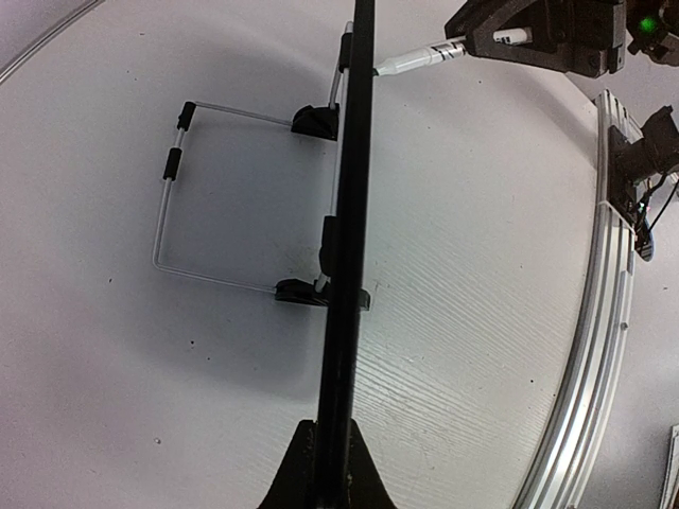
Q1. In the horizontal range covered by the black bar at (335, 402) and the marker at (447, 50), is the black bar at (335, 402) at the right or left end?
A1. Left.

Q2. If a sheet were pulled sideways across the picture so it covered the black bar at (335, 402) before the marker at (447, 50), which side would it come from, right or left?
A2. Left.

